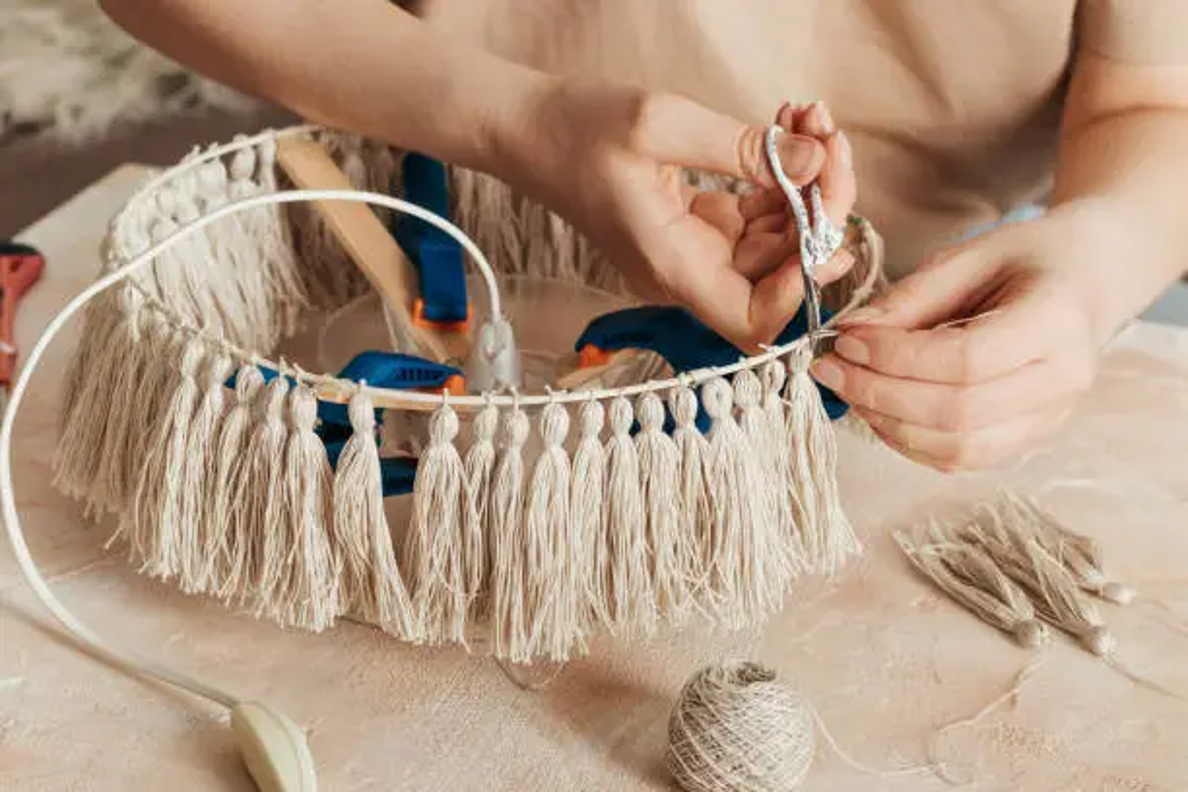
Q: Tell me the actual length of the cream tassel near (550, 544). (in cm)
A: 9.8 cm
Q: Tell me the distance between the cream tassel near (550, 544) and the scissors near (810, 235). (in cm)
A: 16.9 cm
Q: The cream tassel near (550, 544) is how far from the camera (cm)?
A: 86.7 cm
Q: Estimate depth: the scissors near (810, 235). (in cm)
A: 91.7 cm
